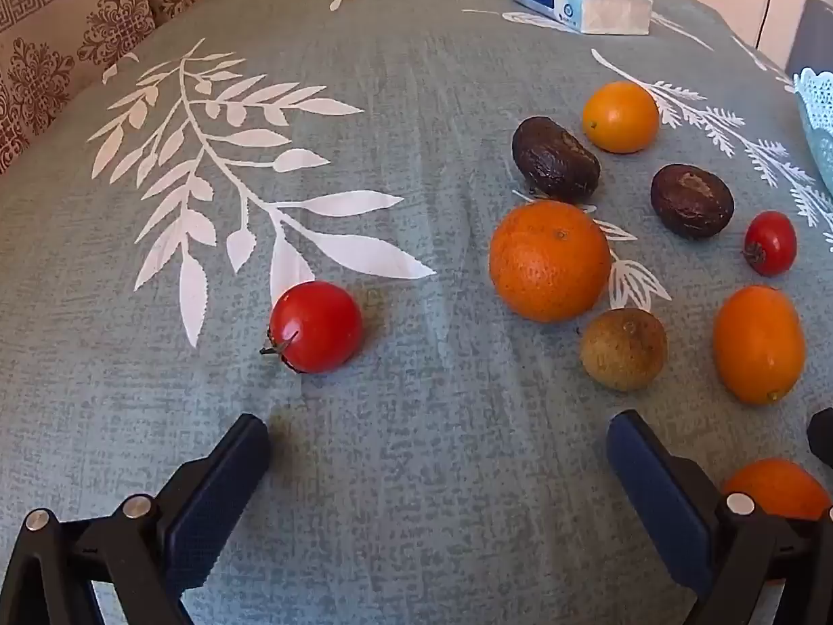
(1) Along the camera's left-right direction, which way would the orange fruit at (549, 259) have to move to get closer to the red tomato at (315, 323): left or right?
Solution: Left
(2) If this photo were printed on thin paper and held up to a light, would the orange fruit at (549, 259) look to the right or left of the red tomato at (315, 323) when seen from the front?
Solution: Right
